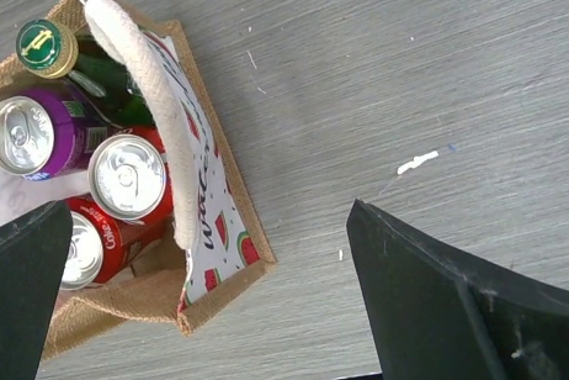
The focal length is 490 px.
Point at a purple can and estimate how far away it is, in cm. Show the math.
Pixel: (44, 132)
Opposite edges: (35, 88), (58, 173)
Size in pixels = sqrt((58 - 35)**2 + (173 - 88)**2) = 88 px
True size ~ 5.9 cm
Depth = focal length * true size / size in pixels = 490 * 5.9 / 88 = 32.9 cm
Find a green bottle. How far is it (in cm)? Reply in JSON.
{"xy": [51, 51], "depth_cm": 23.0}
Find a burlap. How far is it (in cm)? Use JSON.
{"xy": [149, 297], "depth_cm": 29.1}
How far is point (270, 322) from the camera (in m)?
0.397
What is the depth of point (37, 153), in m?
0.324
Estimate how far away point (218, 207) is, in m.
0.358
